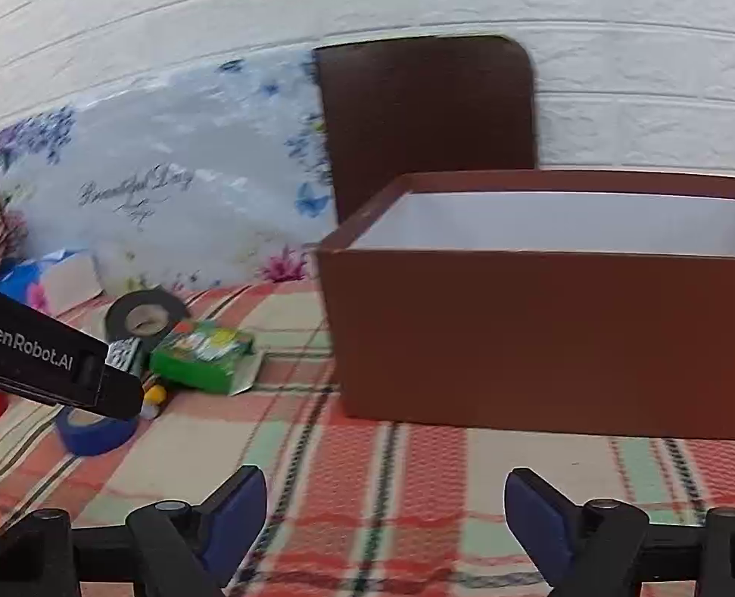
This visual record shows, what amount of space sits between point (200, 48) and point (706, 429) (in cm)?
56.9

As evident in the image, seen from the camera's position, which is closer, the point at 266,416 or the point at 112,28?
the point at 266,416

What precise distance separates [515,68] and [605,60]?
0.096 m

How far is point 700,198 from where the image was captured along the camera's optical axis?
1.187 ft

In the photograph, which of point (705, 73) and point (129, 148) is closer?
point (705, 73)

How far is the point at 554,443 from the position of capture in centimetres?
24.8

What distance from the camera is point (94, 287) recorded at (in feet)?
2.047

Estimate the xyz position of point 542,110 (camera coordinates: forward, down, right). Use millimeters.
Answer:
(508, -187, 168)

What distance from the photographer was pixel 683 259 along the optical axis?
0.738 feet

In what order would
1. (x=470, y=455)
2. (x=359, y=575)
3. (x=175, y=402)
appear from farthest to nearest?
(x=175, y=402), (x=470, y=455), (x=359, y=575)

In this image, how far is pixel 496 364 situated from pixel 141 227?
0.471 m

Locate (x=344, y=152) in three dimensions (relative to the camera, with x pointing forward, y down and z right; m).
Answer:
(0.535, -0.143, -0.024)

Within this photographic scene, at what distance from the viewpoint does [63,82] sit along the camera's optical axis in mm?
574

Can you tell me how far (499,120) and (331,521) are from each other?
0.408 m

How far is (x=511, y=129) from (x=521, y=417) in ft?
1.045

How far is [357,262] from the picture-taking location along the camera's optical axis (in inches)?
10.34

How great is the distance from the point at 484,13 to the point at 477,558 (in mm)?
481

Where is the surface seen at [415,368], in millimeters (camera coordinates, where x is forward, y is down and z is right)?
(280, 35, 24)

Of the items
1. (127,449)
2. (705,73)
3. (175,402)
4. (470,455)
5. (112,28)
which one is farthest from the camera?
(112,28)

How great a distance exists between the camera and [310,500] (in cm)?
23.2

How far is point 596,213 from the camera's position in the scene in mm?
395

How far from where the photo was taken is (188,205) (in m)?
0.579
